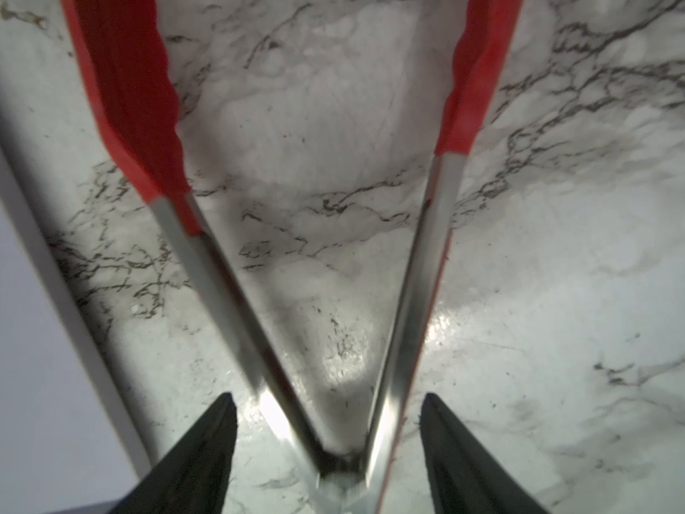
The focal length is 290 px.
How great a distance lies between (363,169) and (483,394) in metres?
0.103

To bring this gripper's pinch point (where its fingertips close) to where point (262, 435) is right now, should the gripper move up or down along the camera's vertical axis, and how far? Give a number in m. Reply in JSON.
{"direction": "down", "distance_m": 0.031}

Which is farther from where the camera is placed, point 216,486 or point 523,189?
point 523,189

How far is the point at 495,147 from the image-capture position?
4.11 inches

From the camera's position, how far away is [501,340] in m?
0.122

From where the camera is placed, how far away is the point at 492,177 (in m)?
0.107

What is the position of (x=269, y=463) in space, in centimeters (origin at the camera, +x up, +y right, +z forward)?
(-9.3, -3.6, 14.1)

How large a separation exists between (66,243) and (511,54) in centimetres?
18.5

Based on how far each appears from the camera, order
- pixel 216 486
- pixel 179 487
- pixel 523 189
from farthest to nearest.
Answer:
pixel 523 189
pixel 216 486
pixel 179 487

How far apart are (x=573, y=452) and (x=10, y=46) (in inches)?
10.83

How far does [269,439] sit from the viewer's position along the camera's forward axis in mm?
138

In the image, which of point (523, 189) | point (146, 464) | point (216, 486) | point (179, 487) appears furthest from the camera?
point (146, 464)

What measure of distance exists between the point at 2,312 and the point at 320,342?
14.5 cm

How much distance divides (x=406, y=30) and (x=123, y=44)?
3.57 inches

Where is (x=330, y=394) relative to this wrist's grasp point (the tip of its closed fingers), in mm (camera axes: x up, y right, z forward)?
(-9, -2, 34)

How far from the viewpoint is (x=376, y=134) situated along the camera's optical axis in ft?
0.342

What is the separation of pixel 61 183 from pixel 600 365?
0.755ft

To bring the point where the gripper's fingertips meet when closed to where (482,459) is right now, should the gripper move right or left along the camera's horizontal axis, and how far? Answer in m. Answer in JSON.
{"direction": "right", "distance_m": 0.036}

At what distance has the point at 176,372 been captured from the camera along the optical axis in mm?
131

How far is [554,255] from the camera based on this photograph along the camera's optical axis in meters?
0.113

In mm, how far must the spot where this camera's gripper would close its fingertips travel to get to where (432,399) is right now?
32

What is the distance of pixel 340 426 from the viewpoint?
13.4cm

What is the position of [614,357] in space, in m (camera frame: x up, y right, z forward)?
(-0.038, 0.110, 0.122)

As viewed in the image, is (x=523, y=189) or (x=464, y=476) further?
(x=523, y=189)

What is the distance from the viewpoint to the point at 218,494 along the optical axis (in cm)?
8.4

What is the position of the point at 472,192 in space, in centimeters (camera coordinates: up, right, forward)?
(2.2, 4.8, 10.8)
